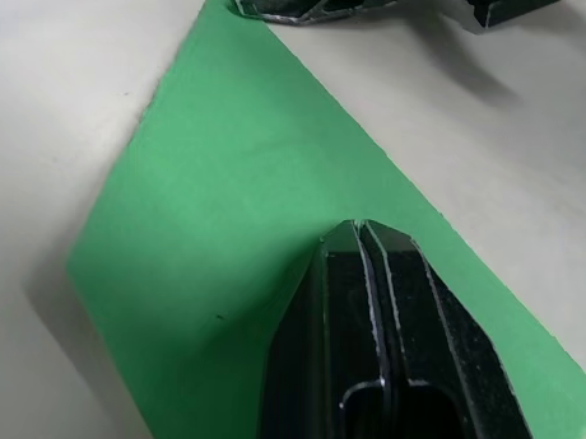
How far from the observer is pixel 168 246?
0.098m

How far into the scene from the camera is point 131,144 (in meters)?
0.110

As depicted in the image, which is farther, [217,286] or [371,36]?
[371,36]

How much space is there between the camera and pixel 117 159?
0.353 ft

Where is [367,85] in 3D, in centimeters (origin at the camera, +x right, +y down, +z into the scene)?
(1.9, -3.4, 12.7)

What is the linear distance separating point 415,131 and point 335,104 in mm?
21

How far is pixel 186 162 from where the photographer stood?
0.359 ft

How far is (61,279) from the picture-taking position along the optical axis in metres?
0.093

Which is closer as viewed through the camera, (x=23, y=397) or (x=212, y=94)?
(x=23, y=397)

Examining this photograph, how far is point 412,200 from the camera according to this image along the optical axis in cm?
11.2

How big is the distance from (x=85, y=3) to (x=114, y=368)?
95 millimetres

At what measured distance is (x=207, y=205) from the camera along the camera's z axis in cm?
10.4

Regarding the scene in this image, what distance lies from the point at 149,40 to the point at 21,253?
6.0cm

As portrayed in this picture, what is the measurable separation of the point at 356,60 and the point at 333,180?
0.131 ft

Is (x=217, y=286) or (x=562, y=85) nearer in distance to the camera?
(x=217, y=286)

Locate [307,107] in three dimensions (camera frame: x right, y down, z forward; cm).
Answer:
(0.4, -2.7, 12.1)

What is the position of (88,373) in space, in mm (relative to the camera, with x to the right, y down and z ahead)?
(-34, 25, 85)

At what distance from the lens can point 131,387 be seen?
0.087 metres

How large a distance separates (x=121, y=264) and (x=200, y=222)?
0.017 m

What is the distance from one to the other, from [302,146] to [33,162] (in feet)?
0.187

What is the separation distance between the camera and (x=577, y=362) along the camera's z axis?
95mm
